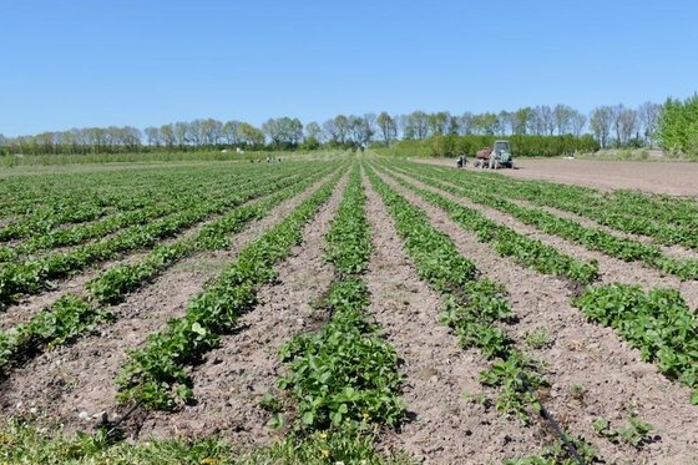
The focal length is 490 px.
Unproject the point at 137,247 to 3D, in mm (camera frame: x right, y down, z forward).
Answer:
(-5926, 402, 13694)

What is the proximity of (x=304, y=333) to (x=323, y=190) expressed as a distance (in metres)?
24.2

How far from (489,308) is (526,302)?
1.40 metres

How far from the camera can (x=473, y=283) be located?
904 cm

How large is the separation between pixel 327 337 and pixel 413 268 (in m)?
4.72

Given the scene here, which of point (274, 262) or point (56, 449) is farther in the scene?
point (274, 262)

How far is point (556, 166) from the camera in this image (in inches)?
2531

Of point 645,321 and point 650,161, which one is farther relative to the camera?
point 650,161

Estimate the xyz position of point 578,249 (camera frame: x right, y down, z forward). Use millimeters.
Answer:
(5916, 427, 12770)

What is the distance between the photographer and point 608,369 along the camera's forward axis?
20.1ft

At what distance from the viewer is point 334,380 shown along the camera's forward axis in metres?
5.36

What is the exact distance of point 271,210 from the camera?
22.0 metres

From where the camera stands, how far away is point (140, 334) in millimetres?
7420

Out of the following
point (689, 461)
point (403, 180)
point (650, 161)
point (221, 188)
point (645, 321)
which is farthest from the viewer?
point (650, 161)

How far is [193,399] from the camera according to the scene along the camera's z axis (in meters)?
5.46

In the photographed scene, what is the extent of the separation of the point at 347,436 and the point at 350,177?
132 ft

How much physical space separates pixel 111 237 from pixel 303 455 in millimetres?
13058

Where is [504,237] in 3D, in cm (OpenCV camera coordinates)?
(431, 12, 1375)

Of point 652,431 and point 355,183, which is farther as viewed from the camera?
point 355,183

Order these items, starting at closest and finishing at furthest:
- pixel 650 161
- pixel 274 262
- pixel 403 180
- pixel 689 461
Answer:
pixel 689 461 < pixel 274 262 < pixel 403 180 < pixel 650 161

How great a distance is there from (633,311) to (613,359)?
131 centimetres

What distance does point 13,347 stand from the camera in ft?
21.7

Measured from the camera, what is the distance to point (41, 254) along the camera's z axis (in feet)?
41.9
